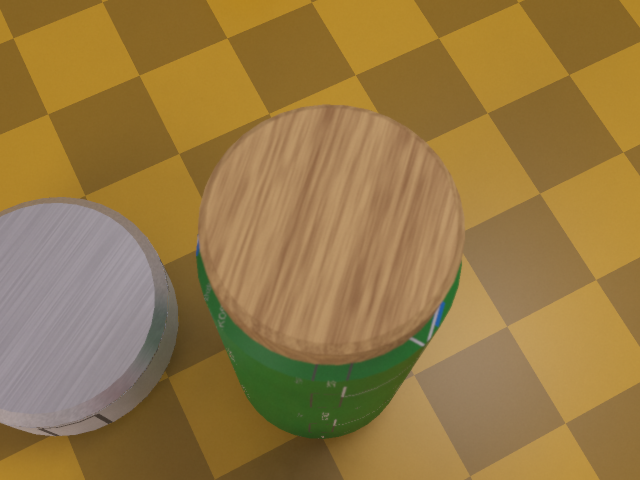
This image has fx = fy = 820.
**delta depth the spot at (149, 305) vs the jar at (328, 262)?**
112 mm.

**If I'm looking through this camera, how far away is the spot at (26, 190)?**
343 mm.

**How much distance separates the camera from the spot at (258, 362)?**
193 mm.

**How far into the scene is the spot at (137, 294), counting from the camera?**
293 mm.

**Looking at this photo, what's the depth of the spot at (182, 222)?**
340 mm.

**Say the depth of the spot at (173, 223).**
339 mm.

